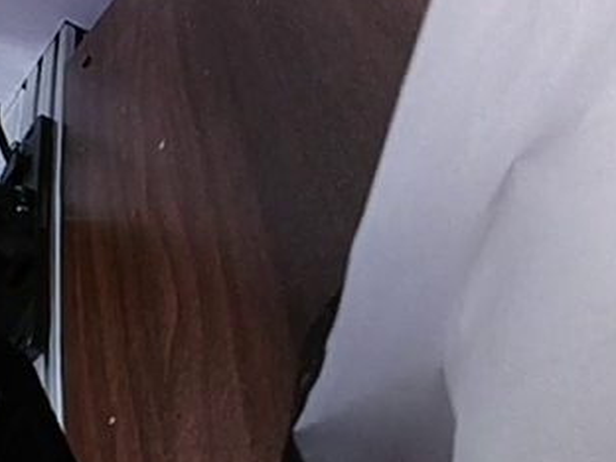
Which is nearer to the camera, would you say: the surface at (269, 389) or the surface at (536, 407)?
Of the surface at (269, 389) and the surface at (536, 407), the camera is closer to the surface at (536, 407).
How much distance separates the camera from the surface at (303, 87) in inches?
From the look of it, the surface at (303, 87) is 9.8 inches from the camera.
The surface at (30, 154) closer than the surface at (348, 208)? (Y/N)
N
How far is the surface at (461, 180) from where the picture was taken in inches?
From the viewpoint of this photo, the surface at (461, 180) is 7.1 inches away.
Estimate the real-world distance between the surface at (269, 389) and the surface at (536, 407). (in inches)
The vector from the surface at (269, 389) to the surface at (536, 407) has a length of 3.6 inches.
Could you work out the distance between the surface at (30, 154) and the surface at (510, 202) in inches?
The distance of the surface at (30, 154) from the surface at (510, 202) is about 14.7 inches.
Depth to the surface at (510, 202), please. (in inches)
From where the picture was taken, the surface at (510, 202) is about 6.6 inches away.
